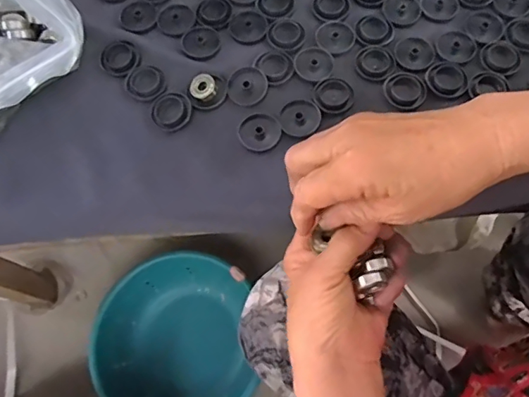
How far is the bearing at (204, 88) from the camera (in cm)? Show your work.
Edge pixels: (188, 88), (217, 88)
Physical size ≈ 2.3 cm
Size in the image = 217 − 188 = 29 px
Focal length ≈ 480 px
Depth = focal length × physical size / size in the image = 480 × 2.3 / 29 = 38.1 cm
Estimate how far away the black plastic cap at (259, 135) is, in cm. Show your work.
Edge pixels: (237, 133), (281, 133)
Physical size ≈ 3.6 cm
Size in the image = 281 − 237 = 44 px
Depth = focal length × physical size / size in the image = 480 × 3.6 / 44 = 39.3 cm
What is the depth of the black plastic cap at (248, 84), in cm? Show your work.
Edge pixels: (227, 87), (268, 87)
Physical size ≈ 3.4 cm
Size in the image = 268 − 227 = 41 px
Depth = focal length × physical size / size in the image = 480 × 3.4 / 41 = 39.8 cm
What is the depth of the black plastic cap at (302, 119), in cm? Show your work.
Edge pixels: (278, 119), (321, 119)
Physical size ≈ 3.5 cm
Size in the image = 321 − 278 = 43 px
Depth = focal length × physical size / size in the image = 480 × 3.5 / 43 = 39.1 cm
